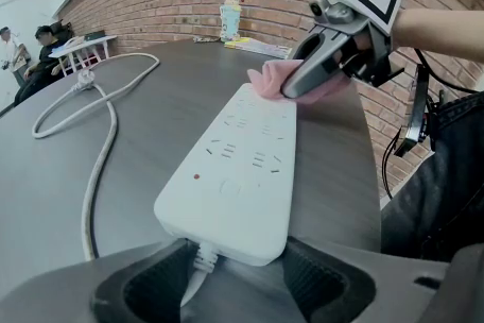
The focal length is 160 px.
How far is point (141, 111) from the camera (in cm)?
21.3
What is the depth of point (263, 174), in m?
0.117
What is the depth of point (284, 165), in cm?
12.7
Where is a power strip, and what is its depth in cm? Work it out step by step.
Pixel: (237, 170)
Edges: (190, 152), (292, 192)
Span in the image = √((292 - 190)² + (192 - 152)²) = 110 px
Actual span ≈ 8.3 cm
Depth = focal length × actual span / span in the image = 160 × 8.3 / 110 = 12.1 cm
